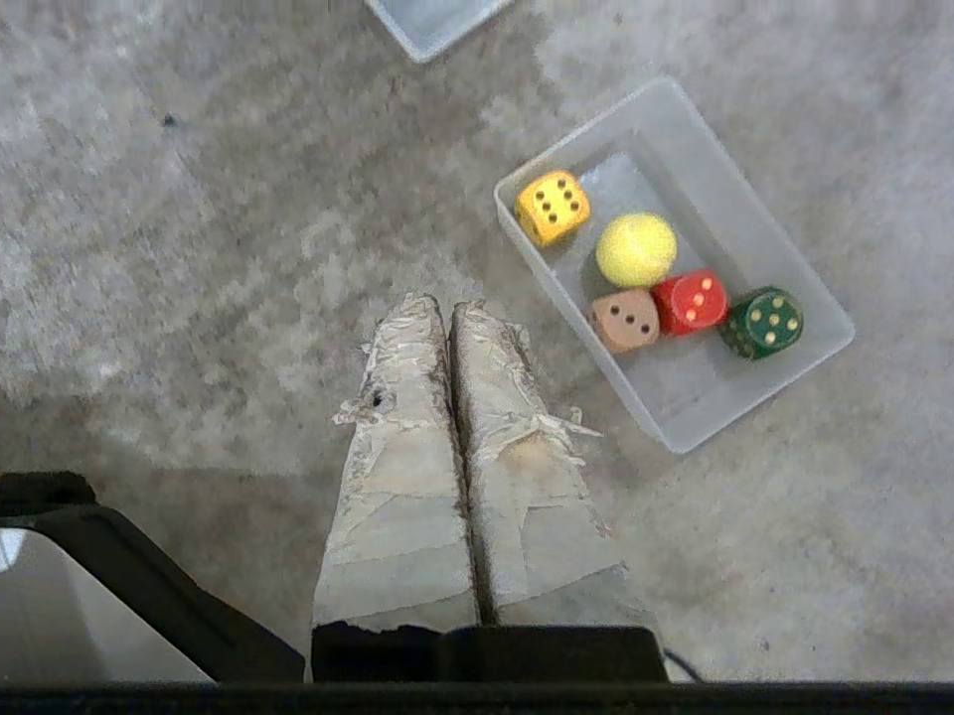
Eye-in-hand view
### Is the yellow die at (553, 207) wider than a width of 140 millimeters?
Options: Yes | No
No

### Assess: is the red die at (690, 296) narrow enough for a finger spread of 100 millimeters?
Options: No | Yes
Yes

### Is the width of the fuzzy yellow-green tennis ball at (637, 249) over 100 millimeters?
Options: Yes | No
No

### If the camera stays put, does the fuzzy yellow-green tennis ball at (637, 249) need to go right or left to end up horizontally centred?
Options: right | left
left

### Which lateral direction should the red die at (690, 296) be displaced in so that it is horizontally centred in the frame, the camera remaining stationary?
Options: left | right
left

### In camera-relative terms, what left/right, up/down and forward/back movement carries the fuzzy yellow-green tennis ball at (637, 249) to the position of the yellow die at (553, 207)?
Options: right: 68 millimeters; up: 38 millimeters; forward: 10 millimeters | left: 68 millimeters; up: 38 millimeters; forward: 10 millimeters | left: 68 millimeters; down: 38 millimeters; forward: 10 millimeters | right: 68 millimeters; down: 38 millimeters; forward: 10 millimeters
left: 68 millimeters; up: 38 millimeters; forward: 10 millimeters

